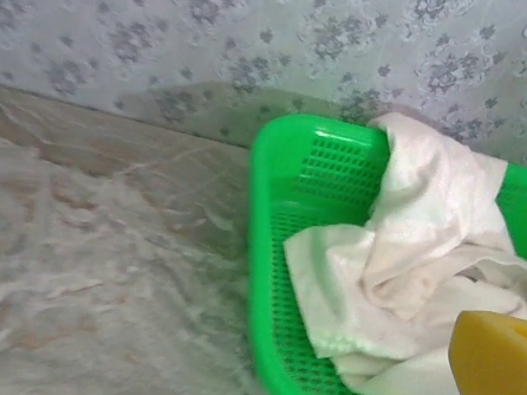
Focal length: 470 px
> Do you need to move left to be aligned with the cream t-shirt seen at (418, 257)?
No.
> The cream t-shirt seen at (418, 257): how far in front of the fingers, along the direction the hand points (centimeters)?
27.4 centimeters.
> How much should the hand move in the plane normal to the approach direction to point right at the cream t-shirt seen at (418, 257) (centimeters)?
18.3 centimeters right / 18.6 centimeters down.
